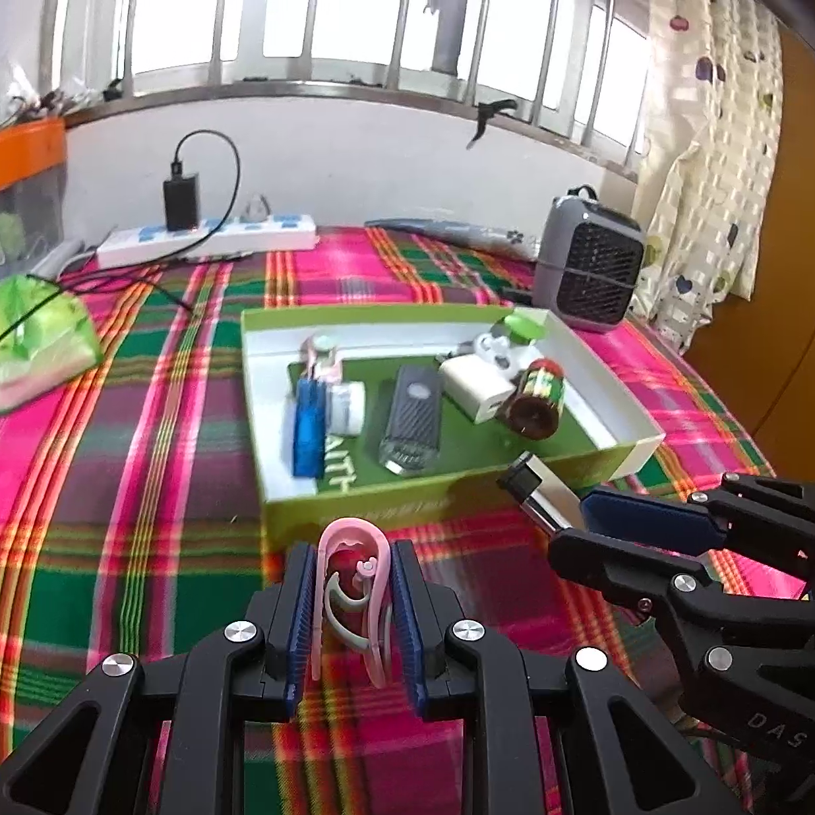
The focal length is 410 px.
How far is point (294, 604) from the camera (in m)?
0.087
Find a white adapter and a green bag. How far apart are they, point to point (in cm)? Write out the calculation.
White adapter: at (475, 385), depth ≈ 22.7 cm
Green bag: at (51, 346), depth ≈ 20.3 cm
Difference across the image ≈ 26.5 cm
Depth difference = 22.7 - 20.3 = 2.4 cm
Total distance = √(difference across the image² + depth difference²) = √(26.5² + 2.4²) = 26.6 cm
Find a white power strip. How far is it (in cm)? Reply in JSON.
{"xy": [285, 230], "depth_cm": 39.5}
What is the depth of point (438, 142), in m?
0.520
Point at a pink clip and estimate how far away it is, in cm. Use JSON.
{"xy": [343, 534], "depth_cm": 11.9}
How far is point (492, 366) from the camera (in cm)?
25.0
